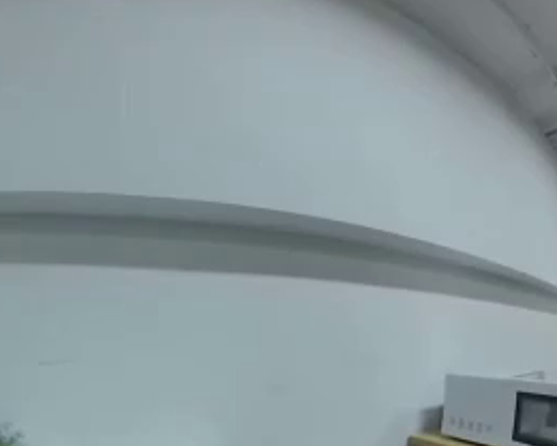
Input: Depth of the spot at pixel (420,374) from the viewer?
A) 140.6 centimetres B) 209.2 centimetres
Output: A
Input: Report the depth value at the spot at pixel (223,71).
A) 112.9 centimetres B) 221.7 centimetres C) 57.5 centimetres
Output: A
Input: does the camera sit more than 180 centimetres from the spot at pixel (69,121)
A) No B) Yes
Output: A
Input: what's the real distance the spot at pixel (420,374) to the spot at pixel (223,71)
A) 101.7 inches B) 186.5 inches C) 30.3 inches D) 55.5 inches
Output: D
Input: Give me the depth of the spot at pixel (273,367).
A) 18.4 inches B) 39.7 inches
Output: B
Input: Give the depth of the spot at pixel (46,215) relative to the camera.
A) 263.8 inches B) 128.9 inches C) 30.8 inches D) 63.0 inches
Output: C
